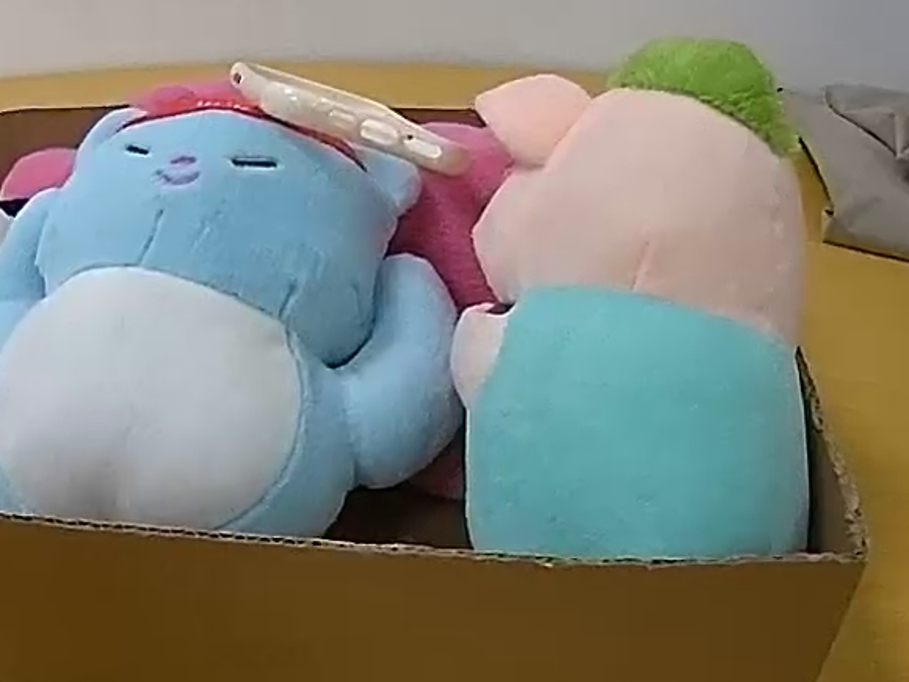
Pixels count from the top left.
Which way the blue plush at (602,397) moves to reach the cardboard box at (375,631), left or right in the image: left.
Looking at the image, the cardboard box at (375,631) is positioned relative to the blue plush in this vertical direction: down.
